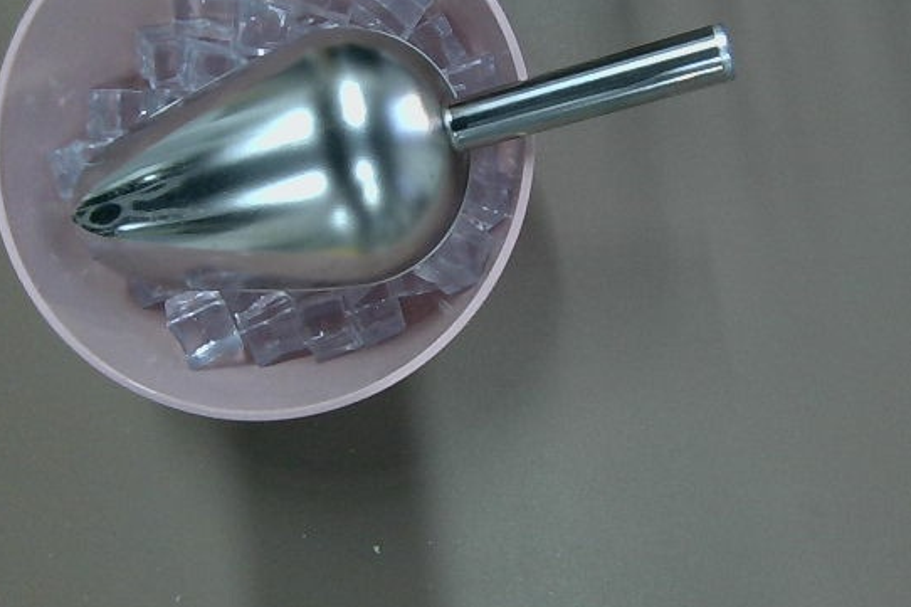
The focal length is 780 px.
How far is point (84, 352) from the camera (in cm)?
27.9
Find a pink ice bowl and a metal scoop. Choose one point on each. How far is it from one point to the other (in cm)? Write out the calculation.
Pink ice bowl: at (56, 276), depth ≈ 29.3 cm
Metal scoop: at (293, 167), depth ≈ 26.7 cm
Offset in the image plane ≈ 10.3 cm
Depth offset = 29.3 - 26.7 = 2.6 cm
Distance = sqrt(offset in the image plane^2 + depth offset^2) = sqrt(10.3^2 + 2.6^2) = 10.6 cm
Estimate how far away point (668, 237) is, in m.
0.37
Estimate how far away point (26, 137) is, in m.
0.29
